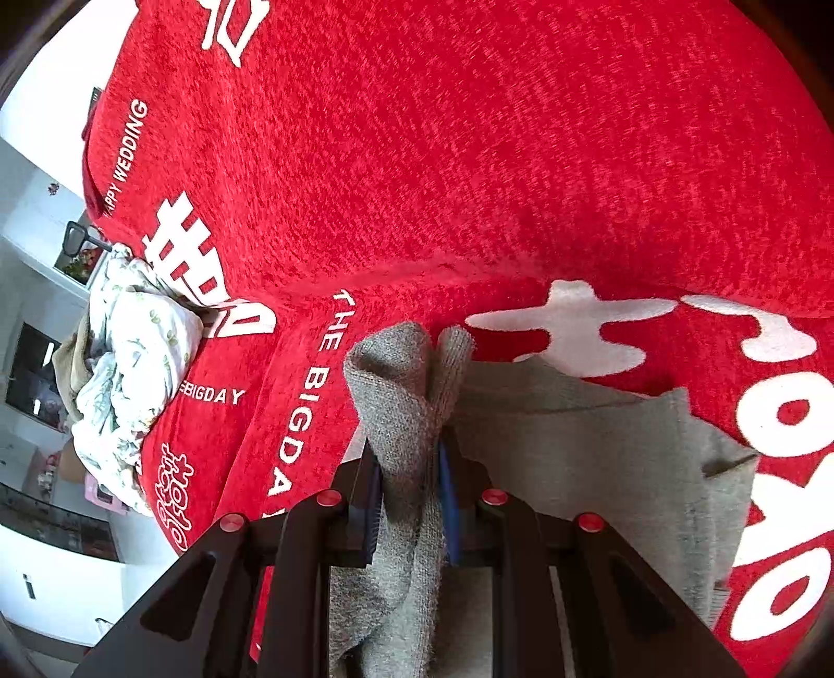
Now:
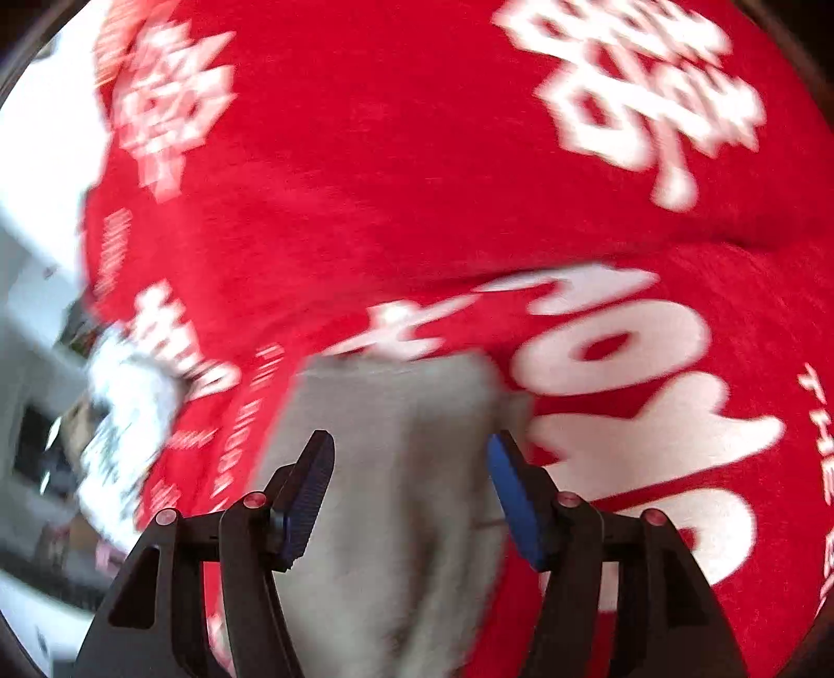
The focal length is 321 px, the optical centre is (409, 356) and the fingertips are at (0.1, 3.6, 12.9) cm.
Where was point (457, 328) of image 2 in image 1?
[665, 346]
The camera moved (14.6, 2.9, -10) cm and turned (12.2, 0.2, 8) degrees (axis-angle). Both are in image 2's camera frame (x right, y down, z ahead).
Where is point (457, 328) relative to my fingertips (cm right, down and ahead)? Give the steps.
In image 1: (665, 346)
Lens distortion: too large to triangulate
Estimated depth ≈ 28.4 cm
Right of the camera = (x − centre x) × depth ÷ focal length = (457 − 409) × 28.4 ÷ 321 = 4.2 cm
Down from the camera = (y − centre y) × depth ÷ focal length = (328 − 356) × 28.4 ÷ 321 = -2.5 cm
From the fingertips = (right, down, depth) − fingertips = (4.2, -2.5, 28.4) − (0.1, 3.6, 12.9) = (4.1, -6.1, 15.5) cm
Would the fingertips close on that exact spot? no
